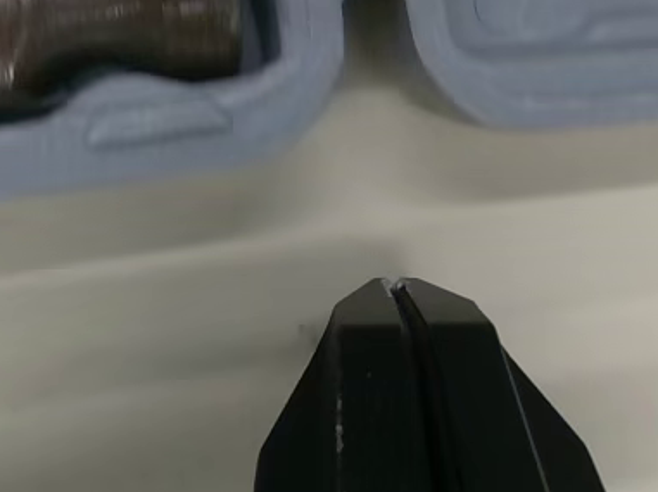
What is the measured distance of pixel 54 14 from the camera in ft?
0.250

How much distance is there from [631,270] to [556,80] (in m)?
0.036

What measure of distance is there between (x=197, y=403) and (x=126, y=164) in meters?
0.037

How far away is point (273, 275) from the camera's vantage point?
9.8cm

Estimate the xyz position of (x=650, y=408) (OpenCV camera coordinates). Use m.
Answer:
(0.052, 0.026, 0.108)

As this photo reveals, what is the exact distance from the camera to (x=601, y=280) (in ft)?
0.346

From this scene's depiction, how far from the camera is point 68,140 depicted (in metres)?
0.076

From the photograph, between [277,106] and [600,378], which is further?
[600,378]

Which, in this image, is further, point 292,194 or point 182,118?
point 292,194

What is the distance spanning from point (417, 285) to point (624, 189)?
1.50 inches

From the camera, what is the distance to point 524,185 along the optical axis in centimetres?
10.2

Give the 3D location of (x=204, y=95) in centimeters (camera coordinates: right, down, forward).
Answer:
(-1.4, -1.7, 7.7)

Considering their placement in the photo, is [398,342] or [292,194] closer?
[398,342]

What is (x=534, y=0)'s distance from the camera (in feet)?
0.305

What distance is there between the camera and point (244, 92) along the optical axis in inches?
3.04

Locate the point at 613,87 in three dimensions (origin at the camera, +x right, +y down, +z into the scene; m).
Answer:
(0.038, -0.021, 0.089)

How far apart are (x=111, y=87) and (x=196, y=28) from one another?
0.012 meters

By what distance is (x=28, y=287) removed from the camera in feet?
0.305

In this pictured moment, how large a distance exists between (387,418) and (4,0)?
6.1 centimetres

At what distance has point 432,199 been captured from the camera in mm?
100

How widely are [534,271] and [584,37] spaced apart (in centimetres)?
3.5
